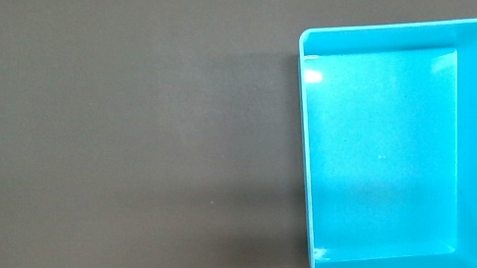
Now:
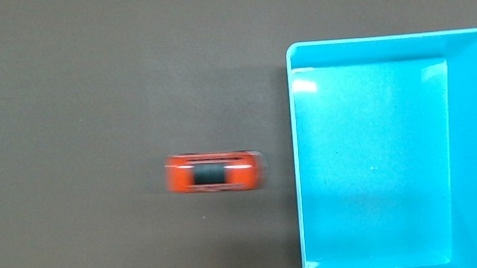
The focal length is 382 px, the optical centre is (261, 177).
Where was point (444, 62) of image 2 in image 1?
[454, 52]
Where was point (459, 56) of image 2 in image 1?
[470, 46]
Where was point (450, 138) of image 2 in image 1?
[459, 129]
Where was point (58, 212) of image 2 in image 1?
[67, 195]
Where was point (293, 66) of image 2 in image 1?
[305, 52]
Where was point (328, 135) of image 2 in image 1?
[338, 124]
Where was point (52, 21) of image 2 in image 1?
[63, 3]
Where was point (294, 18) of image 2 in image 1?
[306, 4]
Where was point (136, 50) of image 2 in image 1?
[147, 34]
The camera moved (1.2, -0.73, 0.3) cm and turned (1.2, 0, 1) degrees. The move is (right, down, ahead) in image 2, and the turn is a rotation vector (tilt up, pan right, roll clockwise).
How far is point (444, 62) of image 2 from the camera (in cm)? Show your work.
In image 1: (454, 52)
Lens distortion: small
Without the rotation = (454, 52) rotated by (-1.2, 0, -1) degrees = (451, 57)
Disparity in x = 451 − 444 = 7 px, too small to triangulate
Estimated depth ≈ 52.4 cm
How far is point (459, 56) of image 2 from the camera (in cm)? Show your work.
In image 1: (470, 46)
Lens distortion: small
Without the rotation = (470, 46) rotated by (-1.2, 0, -1) degrees = (466, 51)
Disparity in x = 466 − 459 = 7 px, too small to triangulate
Estimated depth ≈ 49.6 cm
